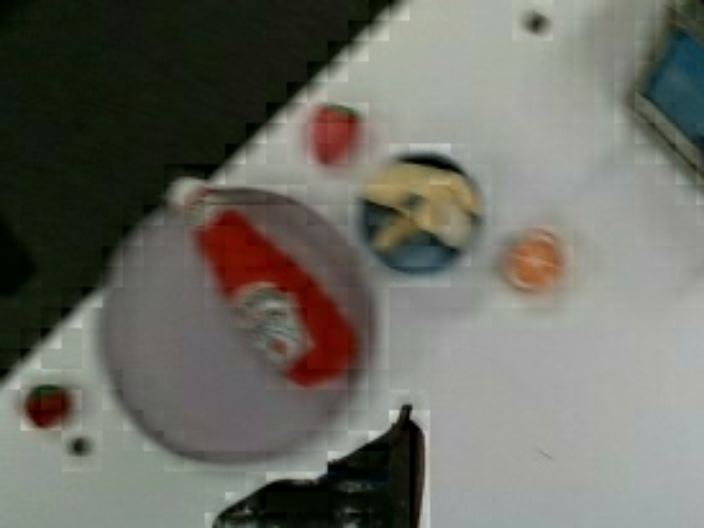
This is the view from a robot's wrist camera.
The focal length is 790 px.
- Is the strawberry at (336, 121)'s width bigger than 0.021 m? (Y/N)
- Y
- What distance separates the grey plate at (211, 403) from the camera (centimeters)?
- 66.7 cm
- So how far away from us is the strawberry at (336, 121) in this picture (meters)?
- 0.636 m
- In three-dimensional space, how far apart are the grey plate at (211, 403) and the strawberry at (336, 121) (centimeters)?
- 25.7 cm
